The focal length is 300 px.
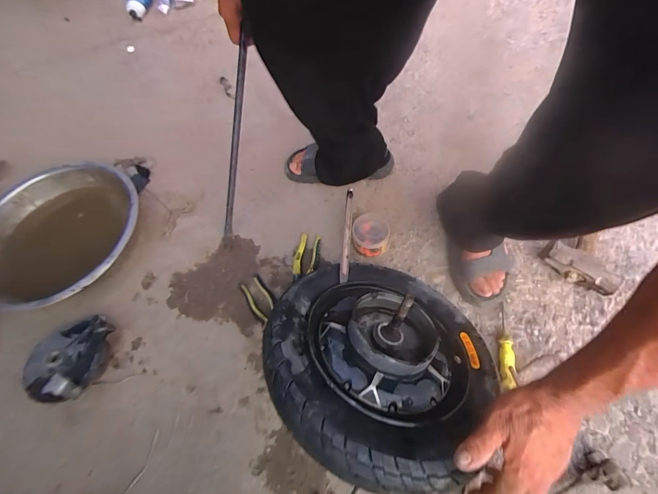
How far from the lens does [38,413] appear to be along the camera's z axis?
62.0 centimetres

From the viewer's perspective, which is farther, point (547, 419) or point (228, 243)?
point (228, 243)

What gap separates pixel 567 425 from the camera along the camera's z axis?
30.0 cm

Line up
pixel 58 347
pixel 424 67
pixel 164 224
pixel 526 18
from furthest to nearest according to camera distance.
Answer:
pixel 526 18 → pixel 424 67 → pixel 164 224 → pixel 58 347

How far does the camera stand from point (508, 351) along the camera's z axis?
0.598 metres

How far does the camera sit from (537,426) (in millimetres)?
300

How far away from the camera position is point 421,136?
0.903 m

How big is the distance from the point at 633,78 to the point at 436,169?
0.509 metres

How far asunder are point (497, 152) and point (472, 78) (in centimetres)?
32.5

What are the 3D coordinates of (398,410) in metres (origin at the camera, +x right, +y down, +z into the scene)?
(0.097, 0.226, 0.418)

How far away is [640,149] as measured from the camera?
335 mm

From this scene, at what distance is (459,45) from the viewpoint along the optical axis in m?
1.109

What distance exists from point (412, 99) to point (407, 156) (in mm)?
235

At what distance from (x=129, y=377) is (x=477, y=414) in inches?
25.86

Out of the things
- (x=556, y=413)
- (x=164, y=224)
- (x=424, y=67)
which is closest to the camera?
(x=556, y=413)

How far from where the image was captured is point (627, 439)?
1.795ft

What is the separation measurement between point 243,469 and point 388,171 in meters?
0.744

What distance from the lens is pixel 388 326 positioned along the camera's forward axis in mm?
489

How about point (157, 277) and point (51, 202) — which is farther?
point (51, 202)

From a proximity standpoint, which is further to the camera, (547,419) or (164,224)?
(164,224)

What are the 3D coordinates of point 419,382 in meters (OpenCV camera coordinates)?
(0.133, 0.200, 0.446)

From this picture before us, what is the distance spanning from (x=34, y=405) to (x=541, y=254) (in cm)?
114.7

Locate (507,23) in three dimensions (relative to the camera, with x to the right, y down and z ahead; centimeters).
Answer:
(68.9, -86.4, 117.0)
